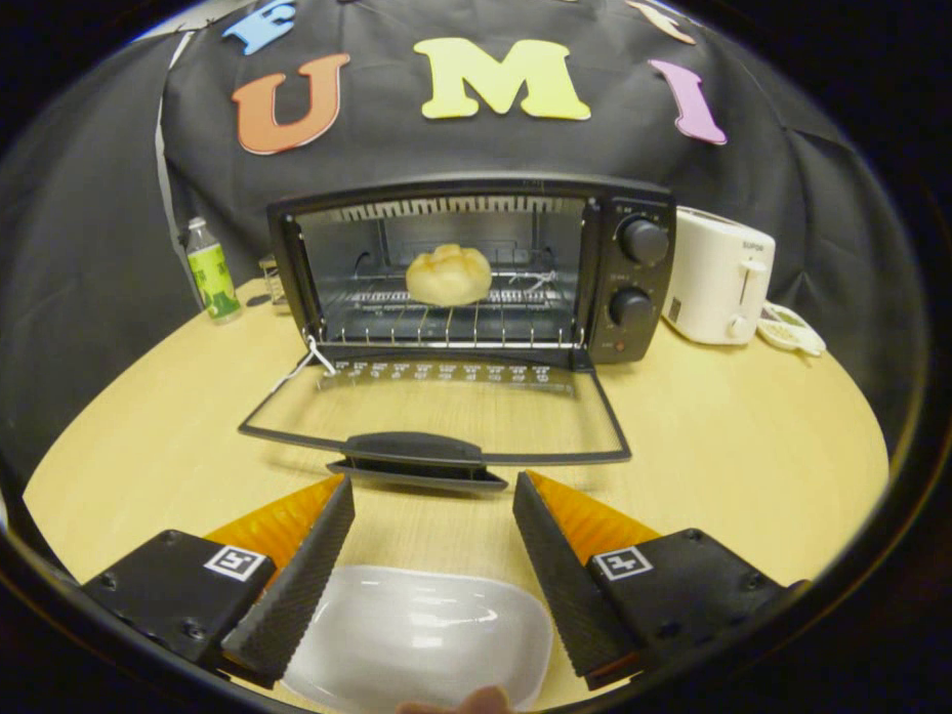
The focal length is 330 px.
Input: To set a block down between the green bottle at column 206, row 257 and the bun at column 448, row 278 in the image, which side of the bun at column 448, row 278 should it go on, right or left?
Output: left
Input: To touch the green bottle at column 206, row 257, would the camera have to travel farther than the bun at column 448, row 278 is from it?
Output: yes
Input: Which of the bun at column 448, row 278 or the green bottle at column 206, row 257 could a straight wire from the camera reach using the shorter length?
Output: the bun
Input: Suppose a hand passes sideways just in front of the lens, blocking the bun at column 448, row 278 later than the green bottle at column 206, row 257. From which side, left or right, did it enter?
Output: left
